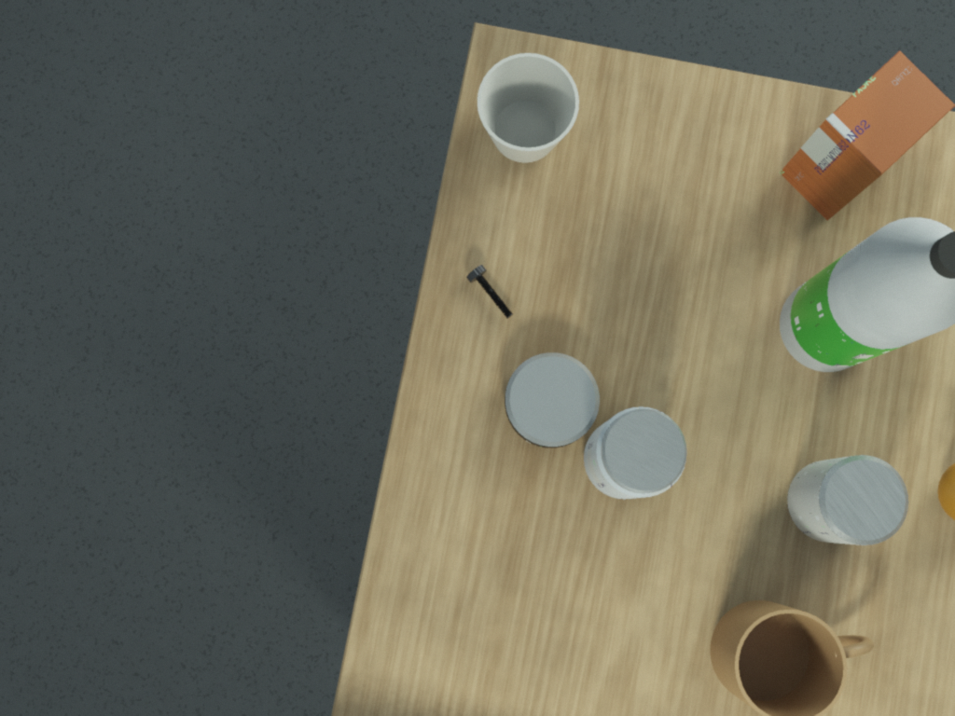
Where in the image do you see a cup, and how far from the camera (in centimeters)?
(527,105), 112.5 centimeters

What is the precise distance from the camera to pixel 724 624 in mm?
1042

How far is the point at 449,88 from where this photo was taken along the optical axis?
2048 millimetres

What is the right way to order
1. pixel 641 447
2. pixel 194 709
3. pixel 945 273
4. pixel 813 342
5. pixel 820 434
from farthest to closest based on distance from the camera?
pixel 194 709 → pixel 820 434 → pixel 813 342 → pixel 641 447 → pixel 945 273

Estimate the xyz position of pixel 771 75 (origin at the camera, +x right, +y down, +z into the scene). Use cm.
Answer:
(51.1, -49.0, 204.8)

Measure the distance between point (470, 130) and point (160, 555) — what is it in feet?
3.639

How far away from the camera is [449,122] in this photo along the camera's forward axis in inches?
80.30

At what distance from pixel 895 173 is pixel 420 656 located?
63.4cm

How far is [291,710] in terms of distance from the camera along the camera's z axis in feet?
6.272

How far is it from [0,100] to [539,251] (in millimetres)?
1336

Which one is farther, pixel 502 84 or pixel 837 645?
pixel 502 84

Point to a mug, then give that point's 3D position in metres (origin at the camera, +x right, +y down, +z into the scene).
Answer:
[782,658], at (0.274, 0.270, 1.057)

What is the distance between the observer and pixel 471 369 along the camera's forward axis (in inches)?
43.18

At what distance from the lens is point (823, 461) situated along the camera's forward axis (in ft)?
3.452

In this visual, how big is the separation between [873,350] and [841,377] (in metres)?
0.147

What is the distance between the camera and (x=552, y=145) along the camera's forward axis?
1.050 meters

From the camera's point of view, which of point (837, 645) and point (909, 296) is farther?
point (837, 645)

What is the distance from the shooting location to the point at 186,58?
6.747 ft

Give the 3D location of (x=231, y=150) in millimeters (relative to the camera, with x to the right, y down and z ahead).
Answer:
(-424, -358, 2035)
